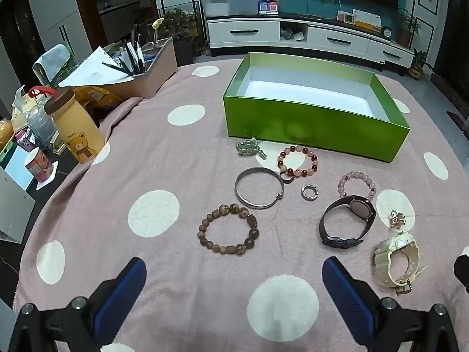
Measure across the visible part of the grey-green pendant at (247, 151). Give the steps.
Actual size: about 3.2 cm
Edges: (238, 155), (259, 147)
Size in the image = sqrt((259 - 238)^2 + (155 - 147)^2) = 22 px
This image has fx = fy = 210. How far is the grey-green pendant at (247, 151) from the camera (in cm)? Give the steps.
Depth = focal length * actual size / size in the image = 210 * 3.2 / 22 = 30.5 cm
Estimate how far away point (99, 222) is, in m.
0.253
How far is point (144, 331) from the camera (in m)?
0.176
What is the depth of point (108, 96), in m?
0.379
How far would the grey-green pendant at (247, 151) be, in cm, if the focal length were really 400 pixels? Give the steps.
Depth = focal length * actual size / size in the image = 400 * 3.2 / 22 = 58.2 cm
